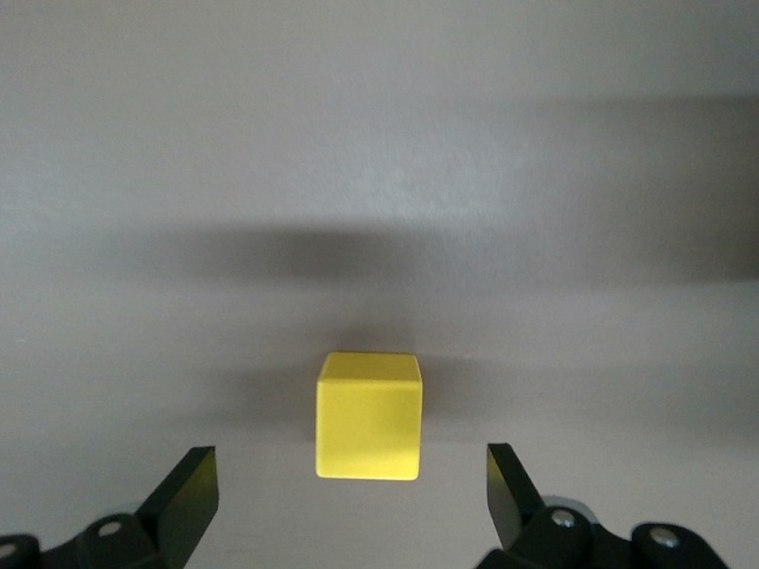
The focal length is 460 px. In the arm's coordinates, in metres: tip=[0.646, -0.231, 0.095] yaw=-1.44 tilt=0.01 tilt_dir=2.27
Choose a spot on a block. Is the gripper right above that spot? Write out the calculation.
Block: pixel (368, 415)
Where the gripper would land: (359, 398)
Gap right in the picture ≈ 0.004 m
Gap up in the picture ≈ -0.009 m
Picture right, in the arm's axes = (cos(yaw), sin(yaw)) = (cos(-1.44), sin(-1.44)) = (0.130, -0.991)
Picture up, in the arm's axes = (-sin(yaw), cos(yaw)) = (0.991, 0.130)
Move = gap right × picture right + gap up × picture up = 0.004 × (0.130, -0.991) + (-0.009) × (0.991, 0.130) = (-0.008, -0.005) m
Goal = tip + move = (0.646, -0.231) + (-0.008, -0.005) = (0.638, -0.236) m
Distance to move = √((-0.008)² + (-0.005)²) = 0.009 m
Lined up (within 0.02 m)? 0.009 < 0.02, so yes
